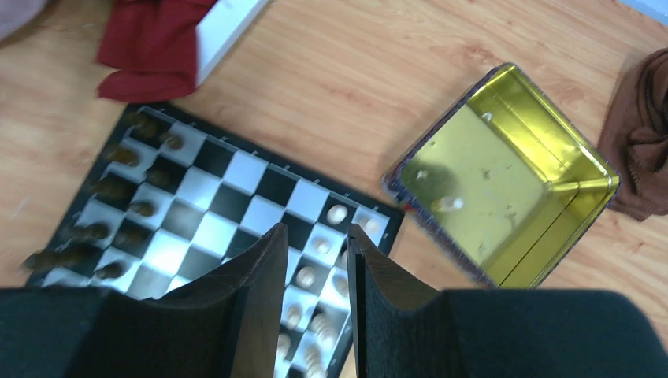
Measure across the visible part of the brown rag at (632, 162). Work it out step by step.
Physical size: about 17.1 cm
Edge pixels: (632, 69), (632, 216)
Size in the image = 216 - 69 = 147 px
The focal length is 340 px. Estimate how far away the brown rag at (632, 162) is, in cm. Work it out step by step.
Depth = focal length * physical size / size in the image = 340 * 17.1 / 147 = 39.6 cm
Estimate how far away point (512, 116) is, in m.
0.370
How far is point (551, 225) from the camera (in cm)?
36.5
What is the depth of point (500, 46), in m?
0.386
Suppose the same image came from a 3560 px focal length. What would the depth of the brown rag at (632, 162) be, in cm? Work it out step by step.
Depth = focal length * physical size / size in the image = 3560 * 17.1 / 147 = 414.1 cm
